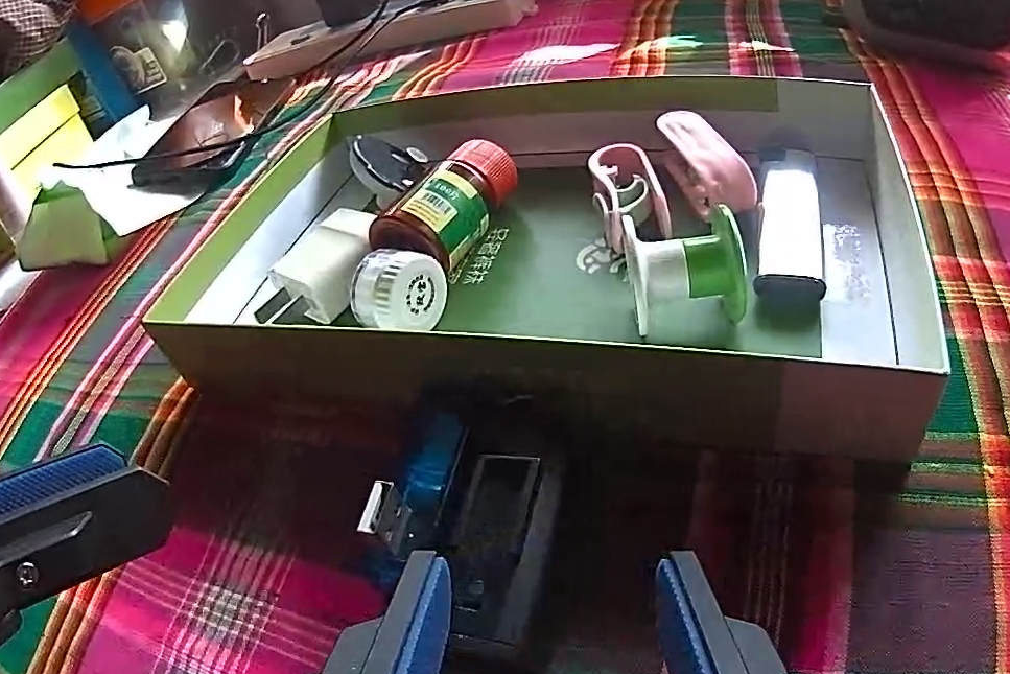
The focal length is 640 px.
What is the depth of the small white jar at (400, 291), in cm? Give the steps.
Physical size ≈ 3.0 cm
Edges: (352, 287), (446, 295)
Apparent size = √((446 − 352)² + (295 − 287)²) = 94 px
Depth = focal length × physical size ÷ apparent size = 640 × 3.0 ÷ 94 = 20.4 cm
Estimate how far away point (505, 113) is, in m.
0.254
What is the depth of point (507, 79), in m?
0.336
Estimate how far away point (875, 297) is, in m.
0.178
